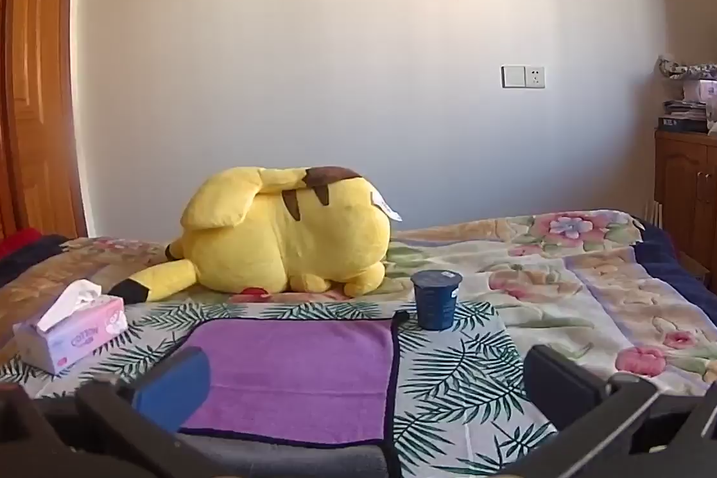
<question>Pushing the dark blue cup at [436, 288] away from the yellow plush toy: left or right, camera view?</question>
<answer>Right.</answer>
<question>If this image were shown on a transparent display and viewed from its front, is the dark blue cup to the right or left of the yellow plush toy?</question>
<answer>Right.</answer>
